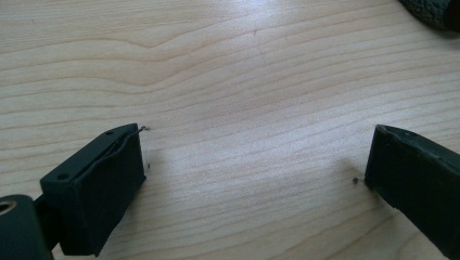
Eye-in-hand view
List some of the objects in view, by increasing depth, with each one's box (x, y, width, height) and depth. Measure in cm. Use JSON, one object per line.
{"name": "black textured object", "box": [366, 126, 94, 133], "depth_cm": 6.6}
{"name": "black textured object", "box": [40, 123, 105, 133], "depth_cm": 7.0}

